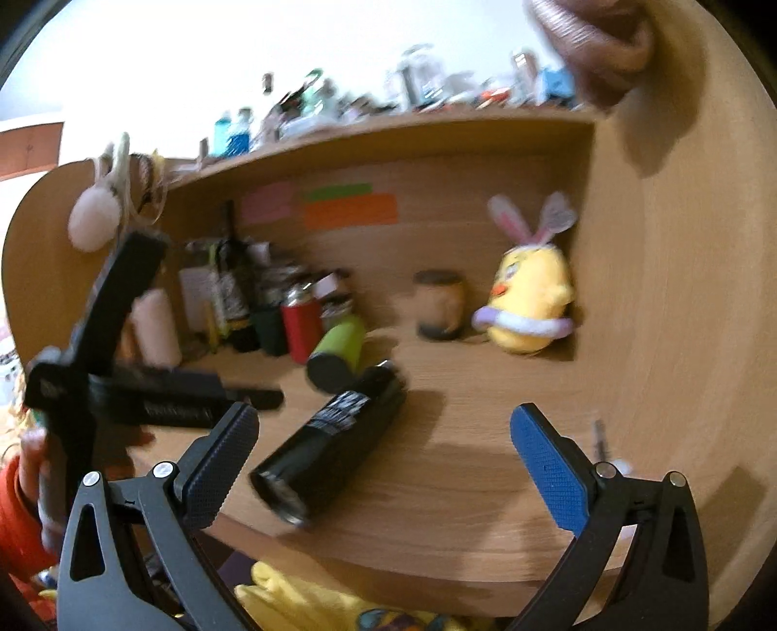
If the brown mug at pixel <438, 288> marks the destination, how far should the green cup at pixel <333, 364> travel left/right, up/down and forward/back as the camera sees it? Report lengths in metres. right 0.157 / up 0.112 / forward 0.116
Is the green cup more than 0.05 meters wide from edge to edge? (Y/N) Y.
